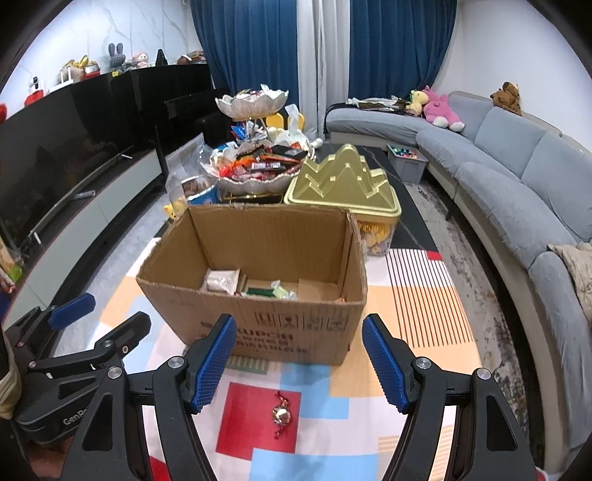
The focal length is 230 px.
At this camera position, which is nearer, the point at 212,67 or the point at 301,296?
the point at 301,296

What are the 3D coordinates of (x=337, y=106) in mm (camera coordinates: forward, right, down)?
(1824, 367, -1415)

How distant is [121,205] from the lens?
1.09 metres

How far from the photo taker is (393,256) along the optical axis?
0.42 metres

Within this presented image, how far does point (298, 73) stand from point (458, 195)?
6.561 ft

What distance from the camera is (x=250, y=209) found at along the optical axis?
0.957 ft

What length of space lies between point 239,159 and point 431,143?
1.35 meters

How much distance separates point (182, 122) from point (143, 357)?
1846 millimetres

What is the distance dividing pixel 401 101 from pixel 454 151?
105.4 cm

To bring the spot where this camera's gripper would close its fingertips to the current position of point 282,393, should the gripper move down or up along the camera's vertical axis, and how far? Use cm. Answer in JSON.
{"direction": "down", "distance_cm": 14.0}

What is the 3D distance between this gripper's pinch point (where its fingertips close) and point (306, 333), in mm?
90

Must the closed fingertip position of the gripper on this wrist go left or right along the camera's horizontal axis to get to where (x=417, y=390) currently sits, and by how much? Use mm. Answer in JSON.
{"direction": "right", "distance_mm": 43}

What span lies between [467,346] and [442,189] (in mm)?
1578

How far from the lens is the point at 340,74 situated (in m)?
1.87

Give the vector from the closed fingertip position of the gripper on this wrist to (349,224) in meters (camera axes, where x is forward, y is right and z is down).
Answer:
(0.140, 0.059, -0.073)

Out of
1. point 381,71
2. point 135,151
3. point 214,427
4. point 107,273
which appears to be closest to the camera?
point 214,427

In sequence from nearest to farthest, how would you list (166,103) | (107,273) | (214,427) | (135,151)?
(214,427)
(107,273)
(166,103)
(135,151)

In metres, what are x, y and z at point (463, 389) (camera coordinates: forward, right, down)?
(0.062, 0.067, 0.055)

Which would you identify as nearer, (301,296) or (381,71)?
(301,296)

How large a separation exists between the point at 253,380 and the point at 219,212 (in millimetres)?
232

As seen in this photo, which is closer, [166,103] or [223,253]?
[223,253]

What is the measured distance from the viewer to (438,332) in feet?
0.99

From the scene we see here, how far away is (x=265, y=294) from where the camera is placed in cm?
35.0

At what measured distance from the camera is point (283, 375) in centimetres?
27.0

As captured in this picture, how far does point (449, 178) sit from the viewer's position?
1099 millimetres

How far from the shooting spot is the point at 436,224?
1155 mm

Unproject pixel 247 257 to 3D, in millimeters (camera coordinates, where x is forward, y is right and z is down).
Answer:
(349, -81, 4)
